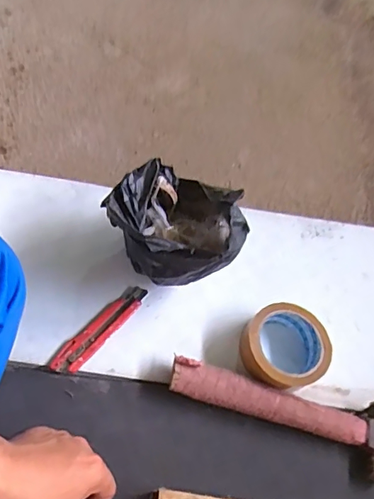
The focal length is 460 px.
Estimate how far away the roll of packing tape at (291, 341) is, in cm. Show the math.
Edge pixels: (239, 346), (332, 346)
True size across the view ≈ 11.8 cm
Size in pixels = 332 - 239 = 93 px
Depth = focal length × true size / size in pixels = 460 × 11.8 / 93 = 58.4 cm
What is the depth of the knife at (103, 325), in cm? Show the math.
Edge pixels: (139, 287), (54, 372)
True size across the view ≈ 15.5 cm
Size in pixels = √((139 - 54)² + (372 - 287)²) = 120 px
Depth = focal length × true size / size in pixels = 460 × 15.5 / 120 = 59.4 cm
